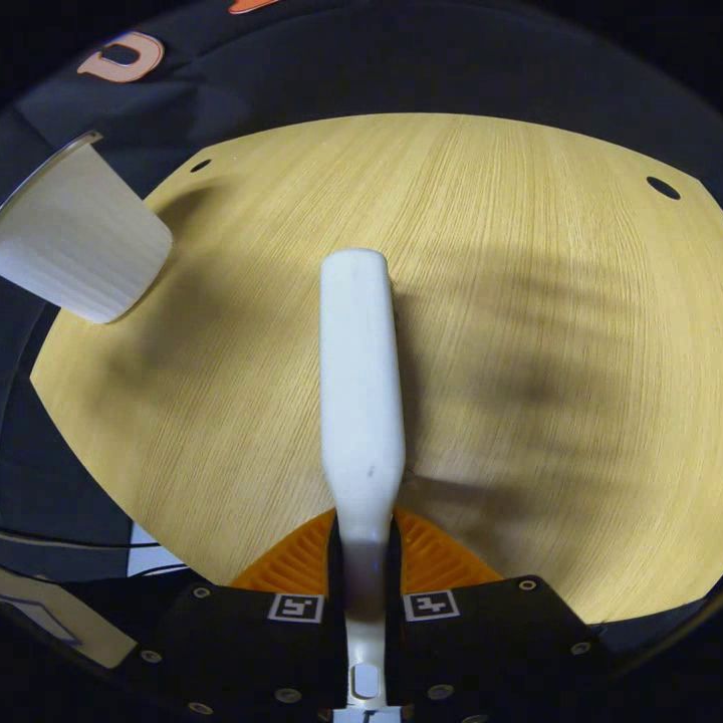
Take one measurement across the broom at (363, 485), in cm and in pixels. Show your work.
True size ~ 2.5 cm
Endpoints: (328, 486), (400, 484)
Apparent size = sqrt((400 - 328)**2 + (486 - 484)**2) = 72 px
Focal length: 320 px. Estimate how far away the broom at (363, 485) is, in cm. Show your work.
Depth = focal length * true size / apparent size = 320 * 2.5 / 72 = 11.1 cm
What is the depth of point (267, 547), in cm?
15.3
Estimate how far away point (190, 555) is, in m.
0.17
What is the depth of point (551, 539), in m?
0.12
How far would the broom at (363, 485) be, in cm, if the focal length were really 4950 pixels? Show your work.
Depth = focal length * true size / apparent size = 4950 * 2.5 / 72 = 171.9 cm
